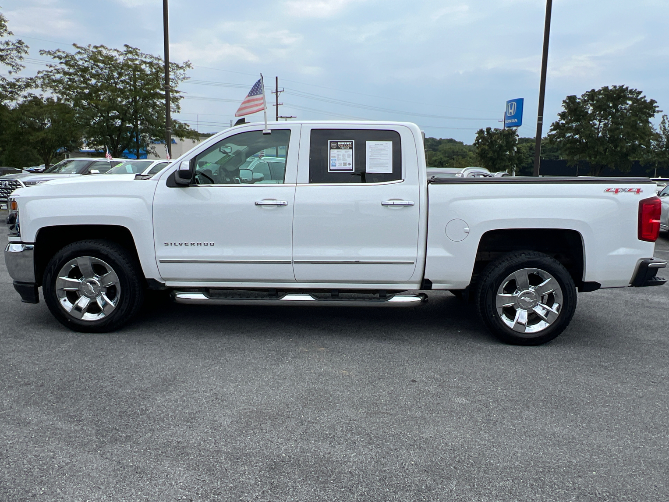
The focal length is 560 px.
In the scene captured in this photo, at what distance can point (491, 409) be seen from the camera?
3.56 meters

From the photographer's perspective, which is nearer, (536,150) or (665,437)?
(665,437)

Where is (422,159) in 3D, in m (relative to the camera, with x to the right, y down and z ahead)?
(0.76, -0.79, 4.86)

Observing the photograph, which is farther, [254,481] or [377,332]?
[377,332]

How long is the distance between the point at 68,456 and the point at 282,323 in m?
2.69

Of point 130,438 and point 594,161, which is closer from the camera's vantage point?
point 130,438

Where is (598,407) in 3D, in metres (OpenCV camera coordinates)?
(1.70, 1.01, 3.62)

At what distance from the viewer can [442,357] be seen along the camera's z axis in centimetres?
456

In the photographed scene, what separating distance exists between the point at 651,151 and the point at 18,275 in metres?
52.1

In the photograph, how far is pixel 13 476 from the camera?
2.75 meters

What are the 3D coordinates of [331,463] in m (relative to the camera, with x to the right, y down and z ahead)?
(-0.02, 1.10, 2.91)

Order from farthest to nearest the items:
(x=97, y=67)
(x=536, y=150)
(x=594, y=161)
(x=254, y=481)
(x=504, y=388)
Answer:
1. (x=594, y=161)
2. (x=97, y=67)
3. (x=536, y=150)
4. (x=504, y=388)
5. (x=254, y=481)

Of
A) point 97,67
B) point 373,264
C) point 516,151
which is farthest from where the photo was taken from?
point 516,151

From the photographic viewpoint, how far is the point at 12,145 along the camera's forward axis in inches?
1410

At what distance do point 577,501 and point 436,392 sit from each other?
1.32m

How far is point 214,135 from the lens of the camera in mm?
4942

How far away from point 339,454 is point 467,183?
2.66 metres

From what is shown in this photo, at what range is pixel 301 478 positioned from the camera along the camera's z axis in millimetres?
2762

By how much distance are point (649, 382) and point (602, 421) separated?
0.94 metres

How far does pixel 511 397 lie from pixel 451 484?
1.21 metres

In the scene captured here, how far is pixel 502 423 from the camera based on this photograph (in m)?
3.37

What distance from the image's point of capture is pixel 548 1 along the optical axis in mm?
15171

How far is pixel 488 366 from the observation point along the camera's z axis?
435cm
